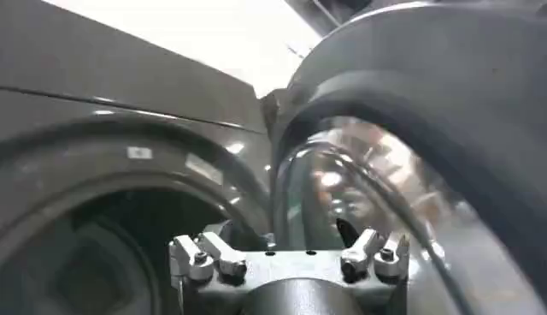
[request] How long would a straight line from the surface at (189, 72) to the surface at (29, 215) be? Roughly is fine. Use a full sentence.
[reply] The segment joining the surface at (189, 72) and the surface at (29, 215) has a length of 337mm.
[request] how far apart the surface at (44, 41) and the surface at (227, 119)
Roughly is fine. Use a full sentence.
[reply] In the real scene, the surface at (44, 41) and the surface at (227, 119) are separated by 297mm, point to point.
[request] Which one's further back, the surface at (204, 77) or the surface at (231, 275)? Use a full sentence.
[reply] As for the surface at (204, 77) and the surface at (231, 275), the farther away is the surface at (204, 77).
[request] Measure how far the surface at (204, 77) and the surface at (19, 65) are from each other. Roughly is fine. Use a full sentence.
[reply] The surface at (19, 65) lies at a distance from the surface at (204, 77) of about 291mm.
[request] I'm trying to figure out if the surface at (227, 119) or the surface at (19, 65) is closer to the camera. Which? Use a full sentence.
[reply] In the depth comparison of the surface at (227, 119) and the surface at (19, 65), the closer one is the surface at (19, 65).
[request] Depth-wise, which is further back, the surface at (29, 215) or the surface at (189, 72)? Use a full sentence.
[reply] Depth comparison of the surface at (29, 215) and the surface at (189, 72): the farther is the surface at (189, 72).
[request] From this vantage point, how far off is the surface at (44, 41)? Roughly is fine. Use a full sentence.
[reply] The surface at (44, 41) is at a depth of 341mm.
